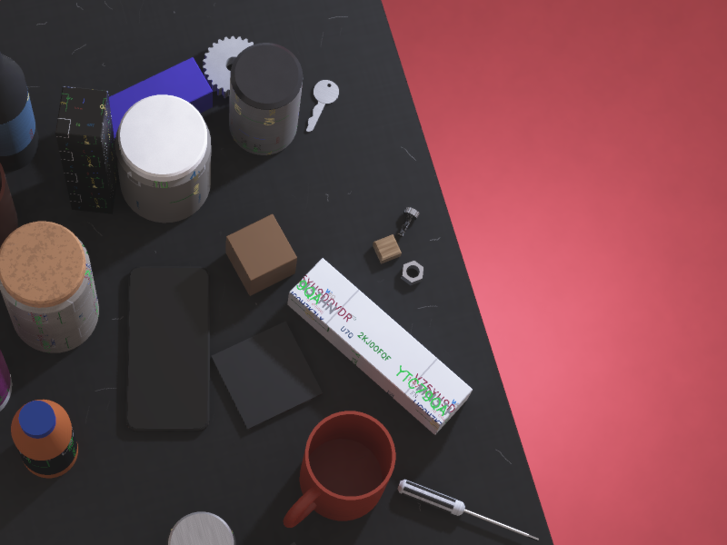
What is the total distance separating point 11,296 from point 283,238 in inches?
10.48

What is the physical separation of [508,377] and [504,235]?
8.01 inches

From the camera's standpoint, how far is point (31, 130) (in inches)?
66.18

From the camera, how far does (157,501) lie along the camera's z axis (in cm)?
164.2

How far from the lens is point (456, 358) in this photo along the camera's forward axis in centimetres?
170.6

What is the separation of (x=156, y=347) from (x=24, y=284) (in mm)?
181

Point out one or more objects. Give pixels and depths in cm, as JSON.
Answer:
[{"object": "cube", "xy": [261, 254], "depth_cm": 167.1}, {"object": "nut", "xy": [412, 266], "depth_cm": 172.4}]

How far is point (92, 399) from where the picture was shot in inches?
65.61

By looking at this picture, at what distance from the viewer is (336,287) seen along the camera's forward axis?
5.498 ft

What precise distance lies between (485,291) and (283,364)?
2.803 ft

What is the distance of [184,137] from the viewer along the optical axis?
5.325 ft

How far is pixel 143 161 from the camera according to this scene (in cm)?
161.3

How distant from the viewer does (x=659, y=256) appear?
253.7 centimetres

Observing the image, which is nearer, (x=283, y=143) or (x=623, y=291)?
(x=283, y=143)

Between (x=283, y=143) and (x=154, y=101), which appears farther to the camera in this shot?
(x=283, y=143)

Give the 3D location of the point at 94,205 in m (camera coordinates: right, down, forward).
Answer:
(-0.252, -0.063, 1.703)

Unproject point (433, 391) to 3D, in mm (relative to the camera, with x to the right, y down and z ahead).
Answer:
(64, 108, 1653)
